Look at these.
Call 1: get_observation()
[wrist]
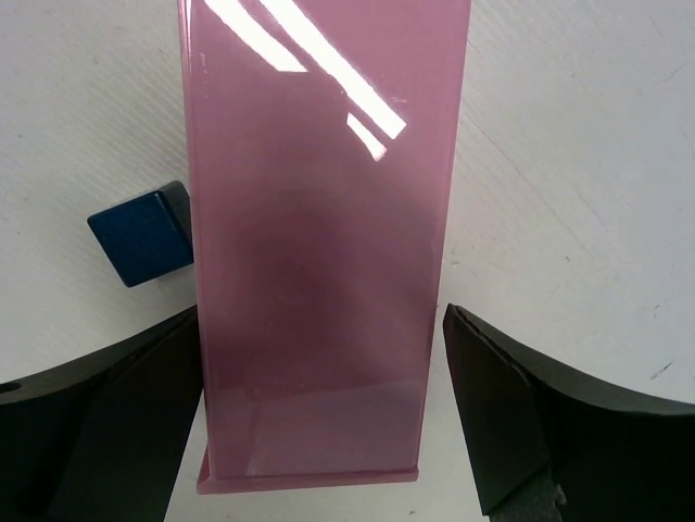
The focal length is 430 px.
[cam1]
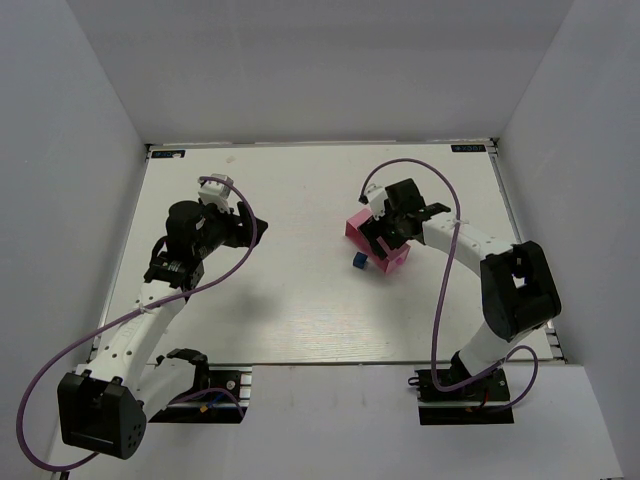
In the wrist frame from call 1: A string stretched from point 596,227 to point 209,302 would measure 18.2 cm.
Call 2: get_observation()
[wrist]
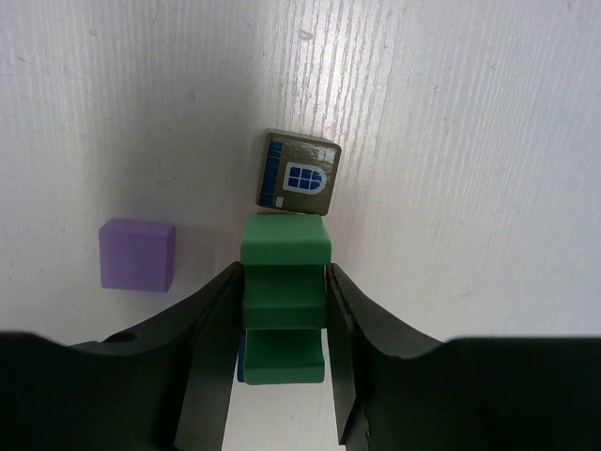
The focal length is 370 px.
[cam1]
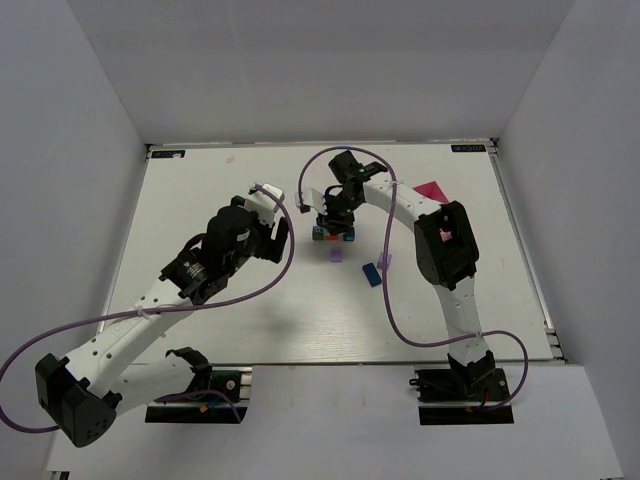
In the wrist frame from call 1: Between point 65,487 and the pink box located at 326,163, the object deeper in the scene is the pink box located at 326,163.
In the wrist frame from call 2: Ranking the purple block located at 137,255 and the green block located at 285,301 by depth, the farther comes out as the purple block.
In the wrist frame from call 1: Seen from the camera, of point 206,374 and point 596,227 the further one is point 596,227.
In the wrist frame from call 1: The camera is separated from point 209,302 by 12.0 cm.
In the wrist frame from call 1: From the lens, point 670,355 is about 23.3 cm away.
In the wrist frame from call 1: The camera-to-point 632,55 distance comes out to 17.9 cm.
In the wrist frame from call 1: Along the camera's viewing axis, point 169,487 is 11.4 cm out.
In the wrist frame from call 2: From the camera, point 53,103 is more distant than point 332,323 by 3.6 cm.
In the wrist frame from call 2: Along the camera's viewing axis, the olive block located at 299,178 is 14.4 cm out.
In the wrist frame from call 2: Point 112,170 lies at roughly 16.3 cm from the camera.
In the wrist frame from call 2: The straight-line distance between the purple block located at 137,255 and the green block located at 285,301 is 7.7 cm.
